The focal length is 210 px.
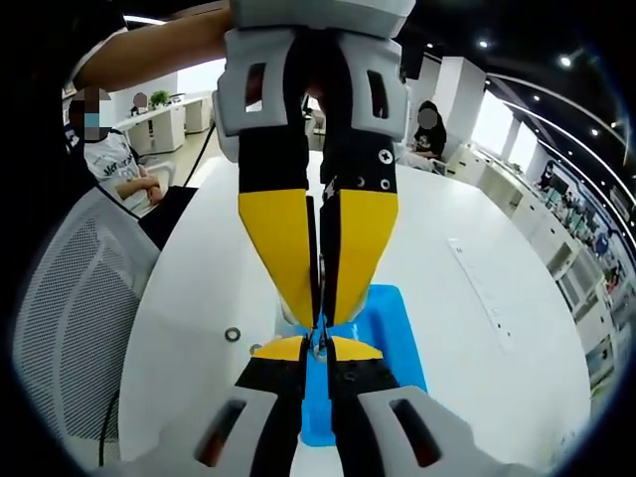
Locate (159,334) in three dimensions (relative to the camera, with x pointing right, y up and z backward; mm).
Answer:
(-201, -114, -186)

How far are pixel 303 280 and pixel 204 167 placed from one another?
8.426ft

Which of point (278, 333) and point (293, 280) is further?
point (278, 333)

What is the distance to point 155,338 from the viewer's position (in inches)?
7.09

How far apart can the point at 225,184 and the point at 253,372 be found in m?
0.475

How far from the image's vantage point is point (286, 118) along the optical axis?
0.208 ft

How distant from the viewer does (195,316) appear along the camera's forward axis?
0.219 m

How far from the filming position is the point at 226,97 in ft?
0.195

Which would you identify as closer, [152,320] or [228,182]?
[152,320]

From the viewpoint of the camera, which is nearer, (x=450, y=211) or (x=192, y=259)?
(x=192, y=259)

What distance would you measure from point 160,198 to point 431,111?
2.311 meters

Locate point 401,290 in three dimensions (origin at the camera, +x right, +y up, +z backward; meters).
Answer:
(0.127, -0.075, -0.307)

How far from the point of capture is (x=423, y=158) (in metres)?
1.823

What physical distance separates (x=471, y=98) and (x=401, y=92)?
4673 mm

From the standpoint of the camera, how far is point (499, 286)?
1.119 feet

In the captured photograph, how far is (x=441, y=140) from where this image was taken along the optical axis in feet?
5.732

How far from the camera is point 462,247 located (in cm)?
42.0
